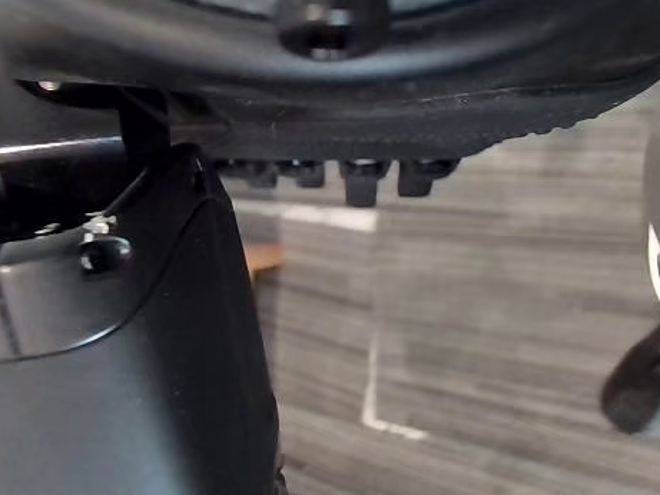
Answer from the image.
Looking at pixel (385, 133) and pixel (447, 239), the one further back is pixel (447, 239).
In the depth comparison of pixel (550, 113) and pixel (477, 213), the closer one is pixel (550, 113).
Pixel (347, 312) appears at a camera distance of 70.6 cm.
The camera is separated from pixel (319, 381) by 74.7 cm.
